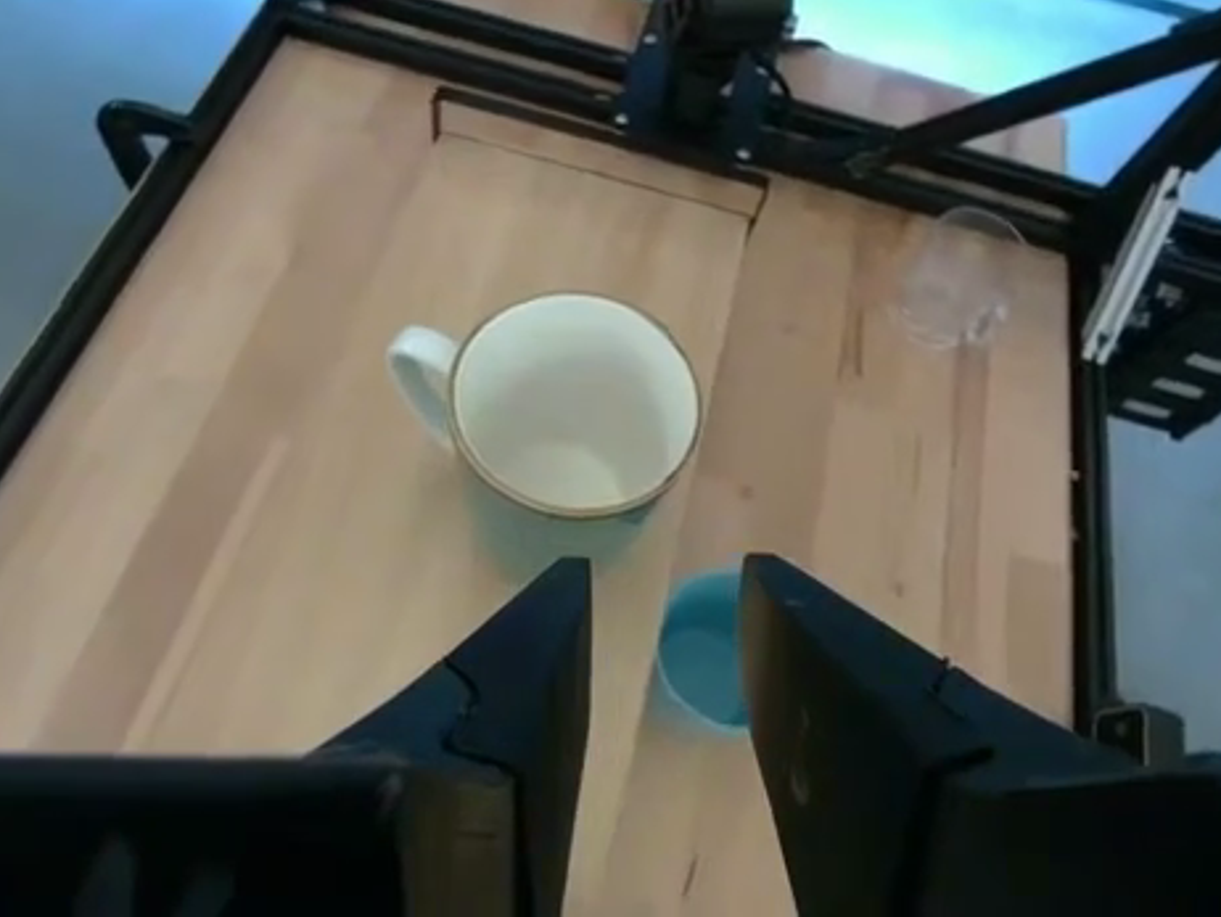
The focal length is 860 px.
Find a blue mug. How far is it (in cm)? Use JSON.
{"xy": [699, 651], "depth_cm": 49.3}
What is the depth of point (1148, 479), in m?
1.632
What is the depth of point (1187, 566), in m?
1.555
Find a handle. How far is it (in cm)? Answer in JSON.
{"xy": [421, 350], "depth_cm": 34.7}
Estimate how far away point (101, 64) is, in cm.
177.0
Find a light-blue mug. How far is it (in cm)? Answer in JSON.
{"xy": [558, 400], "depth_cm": 32.0}
